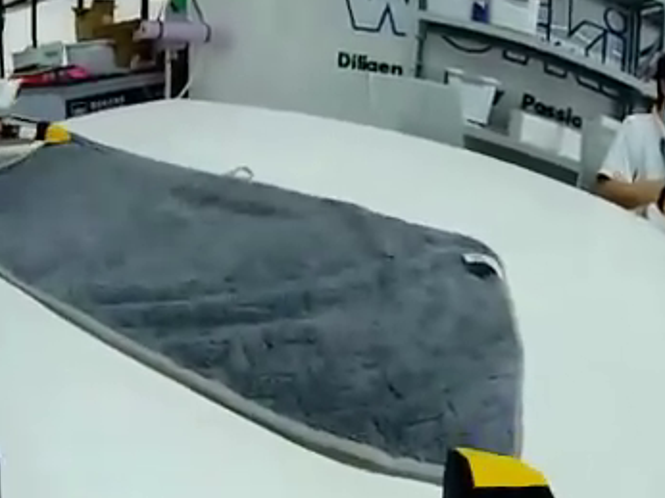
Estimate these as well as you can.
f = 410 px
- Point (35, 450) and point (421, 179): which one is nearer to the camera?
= point (35, 450)
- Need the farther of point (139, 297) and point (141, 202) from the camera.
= point (141, 202)
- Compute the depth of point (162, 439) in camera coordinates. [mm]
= 185
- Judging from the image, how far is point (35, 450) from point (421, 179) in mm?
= 677
